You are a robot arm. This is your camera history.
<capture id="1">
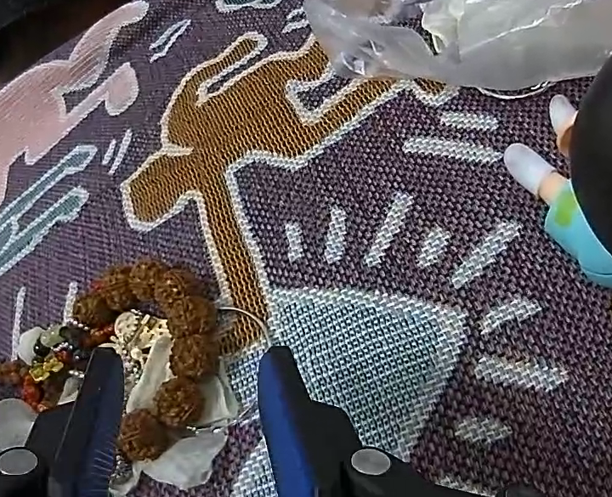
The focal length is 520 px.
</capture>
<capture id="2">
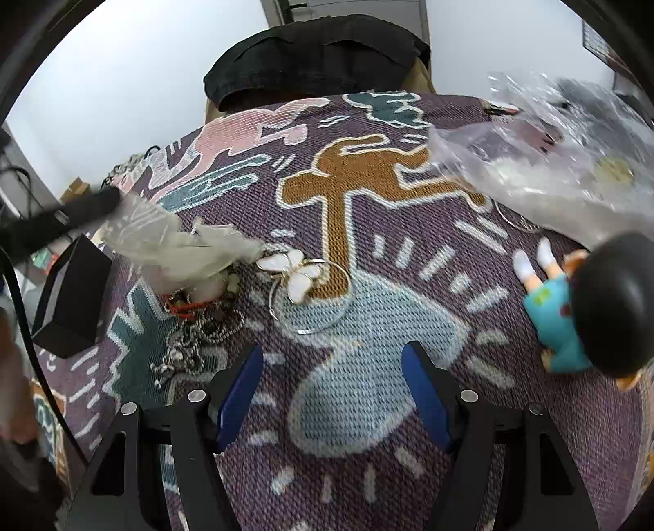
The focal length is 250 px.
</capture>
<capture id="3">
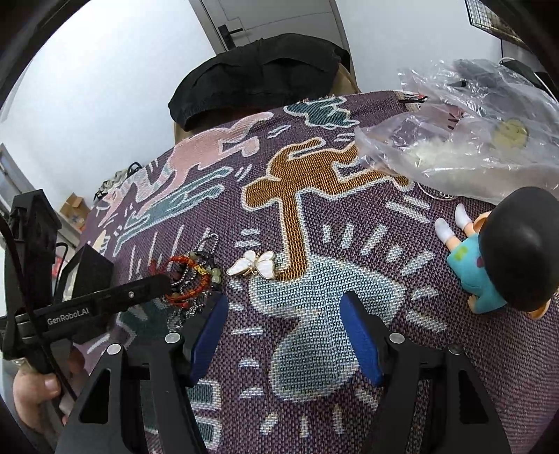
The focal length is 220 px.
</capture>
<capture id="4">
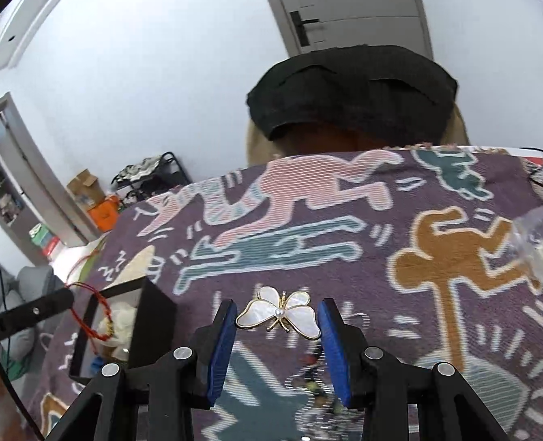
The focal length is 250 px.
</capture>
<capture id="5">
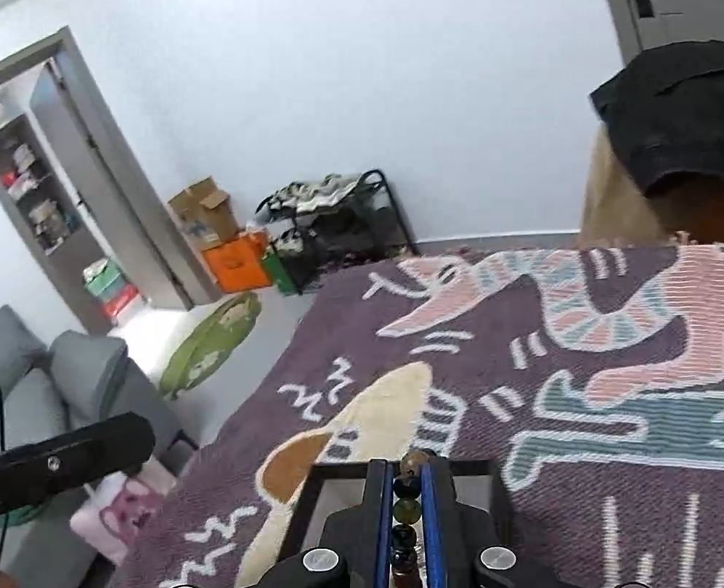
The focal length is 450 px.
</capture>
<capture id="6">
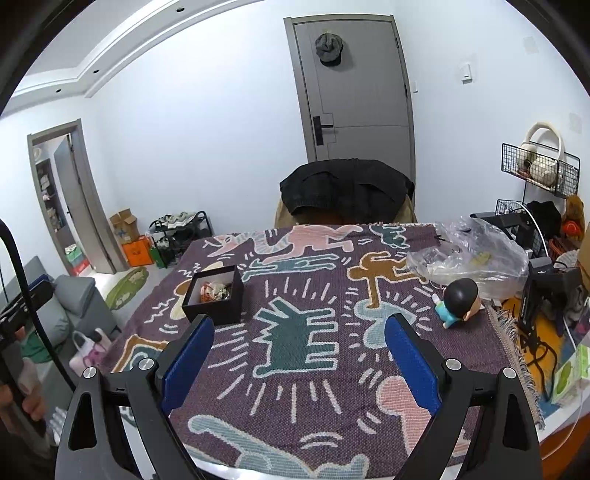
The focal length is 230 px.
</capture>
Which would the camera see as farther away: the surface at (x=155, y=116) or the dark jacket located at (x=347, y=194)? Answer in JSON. {"value": "surface at (x=155, y=116)"}
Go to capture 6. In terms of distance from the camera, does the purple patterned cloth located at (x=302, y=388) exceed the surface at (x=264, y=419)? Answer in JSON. {"value": true}
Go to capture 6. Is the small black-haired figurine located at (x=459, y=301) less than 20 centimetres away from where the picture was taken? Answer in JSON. {"value": false}
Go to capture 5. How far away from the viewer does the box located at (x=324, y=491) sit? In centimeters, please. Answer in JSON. {"value_cm": 22.9}
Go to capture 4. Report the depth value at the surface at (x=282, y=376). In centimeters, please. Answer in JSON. {"value_cm": 17.2}
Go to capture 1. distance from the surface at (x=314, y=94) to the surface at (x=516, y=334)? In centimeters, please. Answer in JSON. {"value_cm": 14.8}
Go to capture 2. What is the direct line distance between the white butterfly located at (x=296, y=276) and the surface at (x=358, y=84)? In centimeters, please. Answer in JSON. {"value_cm": 42.7}
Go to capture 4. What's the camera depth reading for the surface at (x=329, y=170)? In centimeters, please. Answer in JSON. {"value_cm": 34.7}
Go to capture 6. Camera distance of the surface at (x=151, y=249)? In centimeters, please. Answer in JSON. {"value_cm": 210.9}
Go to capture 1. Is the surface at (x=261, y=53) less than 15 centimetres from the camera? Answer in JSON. {"value": false}
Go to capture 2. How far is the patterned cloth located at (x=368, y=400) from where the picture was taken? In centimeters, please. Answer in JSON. {"value_cm": 11.3}
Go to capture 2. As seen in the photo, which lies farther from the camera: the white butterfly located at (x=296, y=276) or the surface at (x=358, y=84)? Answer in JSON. {"value": "surface at (x=358, y=84)"}
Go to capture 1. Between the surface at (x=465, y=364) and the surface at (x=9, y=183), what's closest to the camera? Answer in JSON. {"value": "surface at (x=465, y=364)"}
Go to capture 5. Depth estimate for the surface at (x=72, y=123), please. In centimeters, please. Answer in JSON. {"value_cm": 219.1}
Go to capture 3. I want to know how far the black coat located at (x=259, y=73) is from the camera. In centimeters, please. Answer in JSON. {"value_cm": 41.5}
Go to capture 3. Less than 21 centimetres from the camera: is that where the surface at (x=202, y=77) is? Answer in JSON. {"value": false}
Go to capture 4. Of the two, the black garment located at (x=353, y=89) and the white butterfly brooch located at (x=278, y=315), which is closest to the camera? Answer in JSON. {"value": "white butterfly brooch"}
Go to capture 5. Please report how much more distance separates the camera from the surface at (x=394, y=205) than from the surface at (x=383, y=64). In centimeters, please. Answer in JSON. {"value_cm": 35.2}
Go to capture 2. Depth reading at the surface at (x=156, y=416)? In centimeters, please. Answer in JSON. {"value_cm": 6.2}
